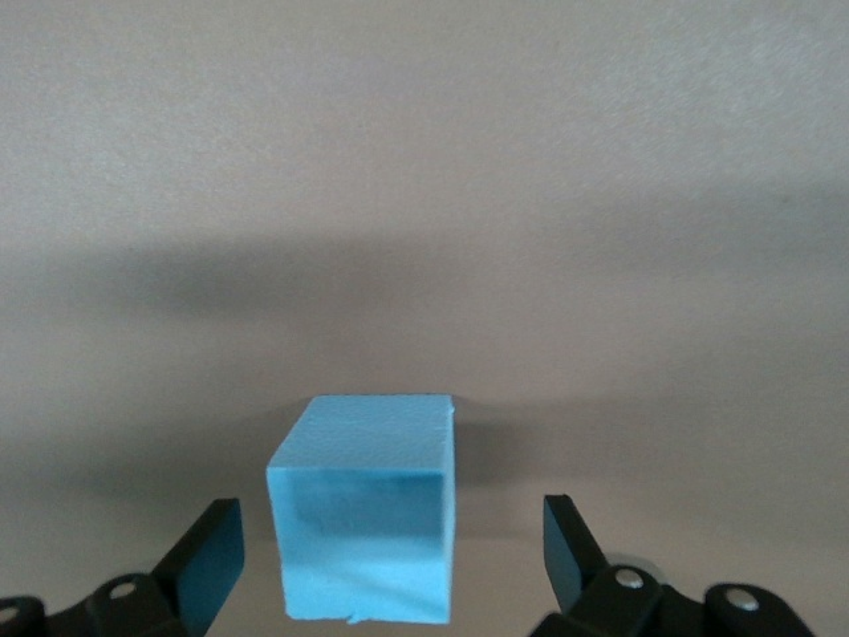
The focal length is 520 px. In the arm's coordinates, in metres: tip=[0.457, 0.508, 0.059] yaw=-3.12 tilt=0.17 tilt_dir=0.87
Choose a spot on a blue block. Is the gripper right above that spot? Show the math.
Blue block: at (366, 523)
Going straight down, the gripper lands at: (394, 507)
Offset right in the image ~ -0.007 m
Offset up in the image ~ -0.002 m
Image right, in the arm's axes = (cos(yaw), sin(yaw)) = (cos(-3.12), sin(-3.12)) = (-1.000, -0.022)
Image up, in the arm's axes = (-sin(yaw), cos(yaw)) = (0.022, -1.000)
Move = offset right * image right + offset up * image up = -0.007 * (-1.000, -0.022) + (-0.002) * (0.022, -1.000) = (0.007, 0.002) m
New position = tip + move = (0.457, 0.508) + (0.007, 0.002) = (0.464, 0.510) m
Distance to move = sqrt(0.007**2 + 0.002**2) = 0.007 m
Lined up (within 0.02 m)? 0.007 < 0.02, so yes
